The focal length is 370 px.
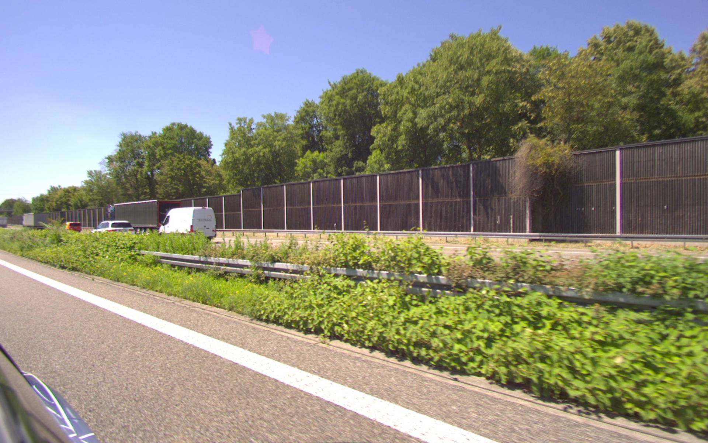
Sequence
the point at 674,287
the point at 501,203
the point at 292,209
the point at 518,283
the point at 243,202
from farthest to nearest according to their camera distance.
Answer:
the point at 243,202 → the point at 292,209 → the point at 501,203 → the point at 518,283 → the point at 674,287

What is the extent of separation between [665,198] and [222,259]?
2212cm

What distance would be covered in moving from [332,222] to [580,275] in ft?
98.7

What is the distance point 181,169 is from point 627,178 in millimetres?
50655

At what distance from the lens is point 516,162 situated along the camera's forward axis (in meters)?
22.9

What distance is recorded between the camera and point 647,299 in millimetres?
3675

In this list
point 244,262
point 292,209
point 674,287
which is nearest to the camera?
point 674,287

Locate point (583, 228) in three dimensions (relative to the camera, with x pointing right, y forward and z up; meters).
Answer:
(13.93, 21.80, -0.49)

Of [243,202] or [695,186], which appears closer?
[695,186]

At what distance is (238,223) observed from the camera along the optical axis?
25.2 metres

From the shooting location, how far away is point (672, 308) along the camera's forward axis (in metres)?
3.62

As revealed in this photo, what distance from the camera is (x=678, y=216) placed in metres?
18.8

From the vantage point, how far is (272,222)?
39885 millimetres

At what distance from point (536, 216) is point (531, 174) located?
9.94 feet

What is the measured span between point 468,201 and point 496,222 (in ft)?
8.41

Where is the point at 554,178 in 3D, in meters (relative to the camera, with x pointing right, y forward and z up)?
(12.32, 22.06, 2.42)

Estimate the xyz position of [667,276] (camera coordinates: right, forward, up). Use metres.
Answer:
(3.13, 3.61, -0.54)

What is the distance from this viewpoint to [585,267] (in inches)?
176

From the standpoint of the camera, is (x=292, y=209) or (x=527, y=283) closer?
(x=527, y=283)

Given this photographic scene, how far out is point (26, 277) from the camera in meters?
10.8

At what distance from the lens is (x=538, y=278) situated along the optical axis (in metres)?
4.33

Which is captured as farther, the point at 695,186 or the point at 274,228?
the point at 274,228

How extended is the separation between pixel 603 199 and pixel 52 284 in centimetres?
2523
